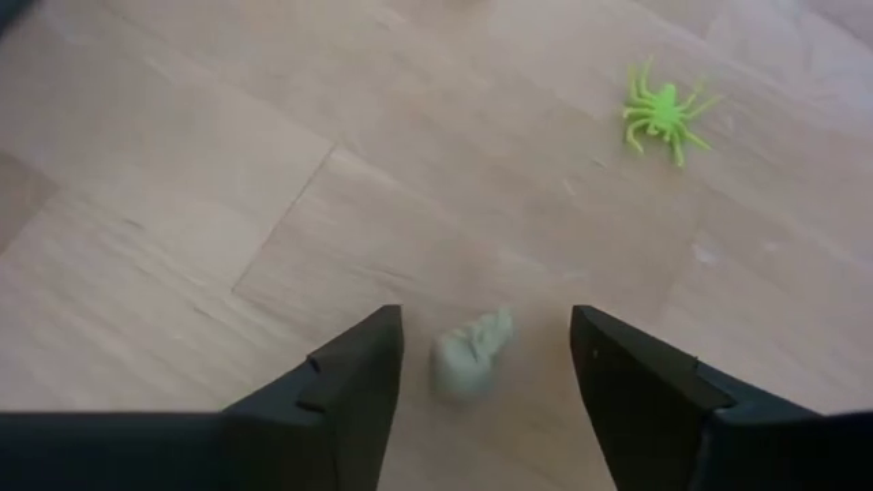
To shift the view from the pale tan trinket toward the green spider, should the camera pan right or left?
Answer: Right
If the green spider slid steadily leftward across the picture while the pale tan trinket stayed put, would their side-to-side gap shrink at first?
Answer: Yes
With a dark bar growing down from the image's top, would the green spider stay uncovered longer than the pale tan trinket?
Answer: No
